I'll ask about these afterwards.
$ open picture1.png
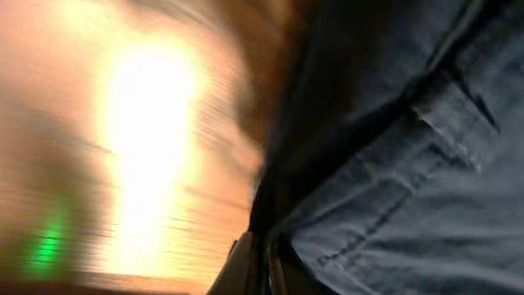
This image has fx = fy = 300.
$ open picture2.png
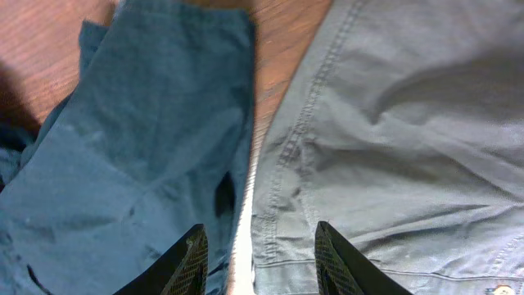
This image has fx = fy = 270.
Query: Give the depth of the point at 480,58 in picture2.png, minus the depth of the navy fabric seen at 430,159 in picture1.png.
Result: 71 millimeters.
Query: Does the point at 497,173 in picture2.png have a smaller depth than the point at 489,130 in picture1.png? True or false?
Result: False.
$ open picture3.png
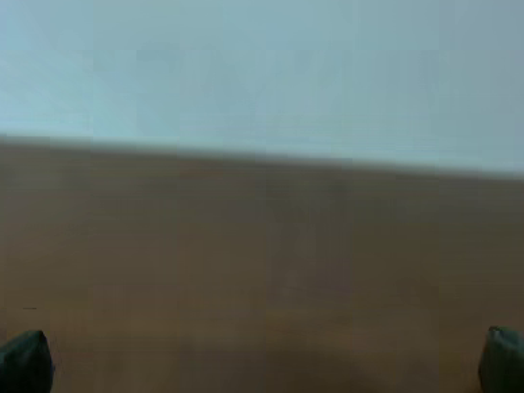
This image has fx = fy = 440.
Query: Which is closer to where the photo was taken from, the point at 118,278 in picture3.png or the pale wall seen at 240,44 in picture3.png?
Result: The point at 118,278 in picture3.png.
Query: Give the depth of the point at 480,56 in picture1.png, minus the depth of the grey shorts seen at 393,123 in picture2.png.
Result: -124 millimeters.
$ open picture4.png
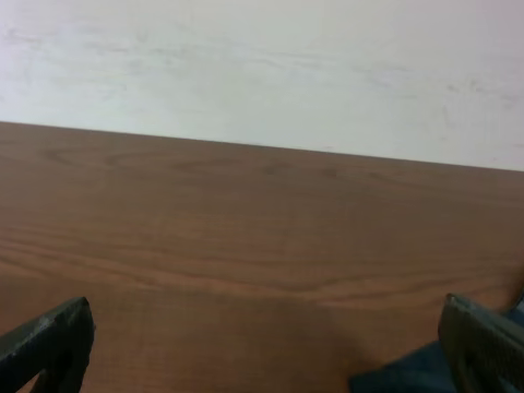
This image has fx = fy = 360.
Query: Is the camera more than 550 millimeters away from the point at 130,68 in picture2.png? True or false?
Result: False.
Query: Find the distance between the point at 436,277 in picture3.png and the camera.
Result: 401 millimeters.
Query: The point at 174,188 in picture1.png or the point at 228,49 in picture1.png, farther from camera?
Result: The point at 174,188 in picture1.png.
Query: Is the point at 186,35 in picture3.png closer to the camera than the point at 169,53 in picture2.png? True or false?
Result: False.
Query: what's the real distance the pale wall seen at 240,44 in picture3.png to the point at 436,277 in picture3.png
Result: 352 millimeters.
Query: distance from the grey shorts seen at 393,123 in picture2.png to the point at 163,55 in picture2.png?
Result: 205 millimeters.
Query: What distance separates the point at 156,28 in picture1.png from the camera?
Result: 85 millimeters.
